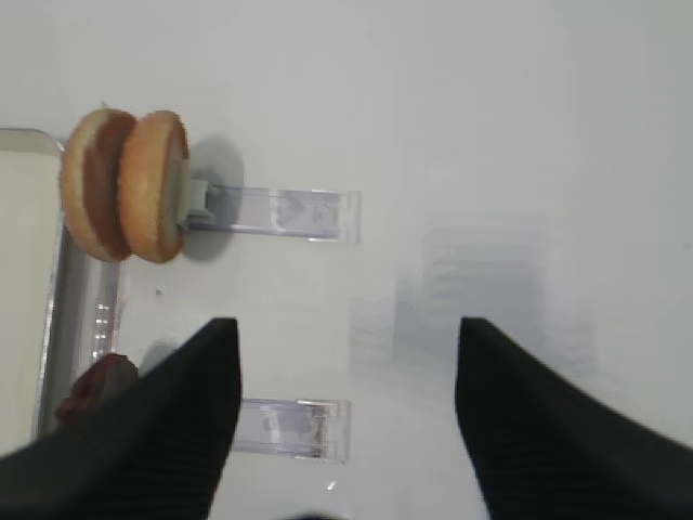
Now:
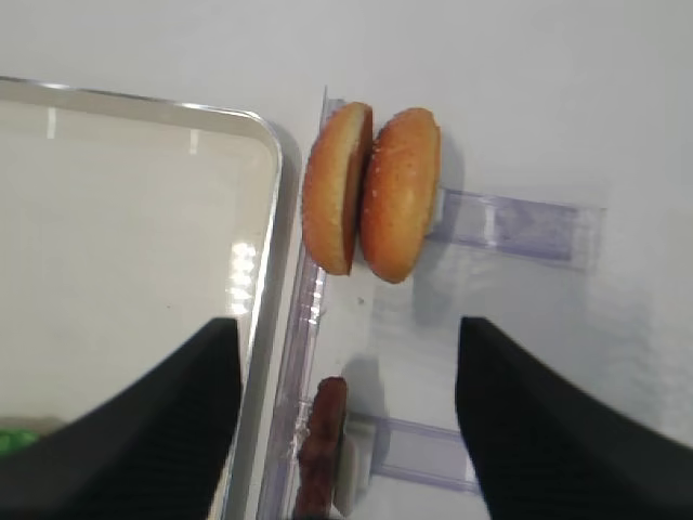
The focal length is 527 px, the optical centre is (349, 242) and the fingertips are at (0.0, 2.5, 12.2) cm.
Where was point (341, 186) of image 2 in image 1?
[79, 174]
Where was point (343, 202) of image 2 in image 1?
[83, 188]
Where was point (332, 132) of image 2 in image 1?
[77, 132]
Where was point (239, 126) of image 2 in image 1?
[27, 142]
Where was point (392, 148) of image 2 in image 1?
[129, 142]
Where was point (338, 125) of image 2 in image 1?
[81, 125]
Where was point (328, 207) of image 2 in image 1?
[71, 194]
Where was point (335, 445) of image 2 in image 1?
[92, 402]
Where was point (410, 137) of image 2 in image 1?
[145, 131]
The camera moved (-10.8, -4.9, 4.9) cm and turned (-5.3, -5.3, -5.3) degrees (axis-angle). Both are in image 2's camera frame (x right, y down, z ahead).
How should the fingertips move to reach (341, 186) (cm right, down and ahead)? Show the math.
In image 1: (79, 174)
Lens distortion: small
With the camera's turn undone = (79, 174) rotated by (5.3, 5.3, 5.3) degrees = (143, 106)
Shift in x = 143 - 341 = -198 px
Pixels from centre = 143 - 349 = -206 px
Depth = (focal length * move right - pixels from centre * move ahead) / shift = (527 * (-10.8) - (-206) * 4.9) / (-198) = (-5691.6 - (-1009.4)) / (-198) = -4682.2 / (-198) = 23.6 cm
Right of the camera = (x - centre x) * depth / focal length = (341 - 349) * 23.6 / 527 = -0.4 cm
Down from the camera = (y - centre y) * depth / focal length = (186 - 242) * 23.6 / 527 = -2.5 cm
Offset = (right, down, depth) - fingertips = (-0.4, -2.5, 23.6) - (0.0, 2.5, 12.2) = (-0.4, -5.0, 11.4) cm
Between the fingers? no
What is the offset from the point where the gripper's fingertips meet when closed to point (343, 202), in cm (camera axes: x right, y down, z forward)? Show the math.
In image 1: (83, 188)
Lens distortion: small
With the camera's turn undone = (83, 188) rotated by (5.3, 5.3, 5.3) degrees = (146, 120)
Shift in x = 146 - 343 = -197 px
Pixels from centre = 146 - 349 = -203 px
Depth = (focal length * move right - pixels from centre * move ahead) / shift = (527 * (-10.8) - (-203) * 4.9) / (-197) = (-5691.6 - (-994.7)) / (-197) = -4696.9 / (-197) = 23.8 cm
Right of the camera = (x - centre x) * depth / focal length = (343 - 349) * 23.8 / 527 = -0.3 cm
Down from the camera = (y - centre y) * depth / focal length = (202 - 242) * 23.8 / 527 = -1.8 cm
Offset = (right, down, depth) - fingertips = (-0.3, -1.8, 23.8) - (0.0, 2.5, 12.2) = (-0.3, -4.3, 11.6) cm
Between the fingers? no
